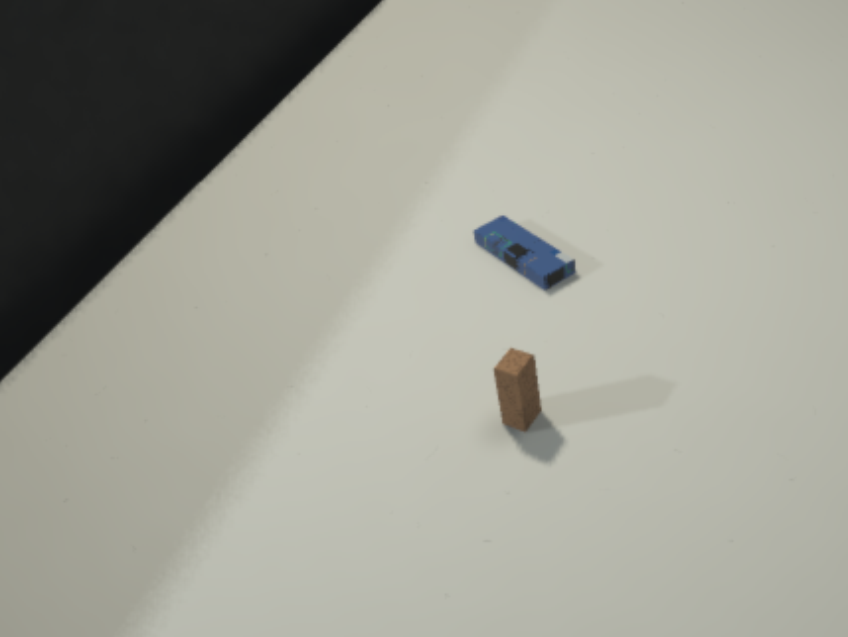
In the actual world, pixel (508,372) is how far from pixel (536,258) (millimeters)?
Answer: approximately 184 millimeters
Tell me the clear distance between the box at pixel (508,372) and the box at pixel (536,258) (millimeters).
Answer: approximately 128 millimeters
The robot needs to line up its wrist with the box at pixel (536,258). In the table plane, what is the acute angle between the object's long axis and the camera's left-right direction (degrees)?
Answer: approximately 56 deg
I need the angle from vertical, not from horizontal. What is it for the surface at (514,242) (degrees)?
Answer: approximately 89 deg
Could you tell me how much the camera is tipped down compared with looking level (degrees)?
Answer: approximately 39 deg
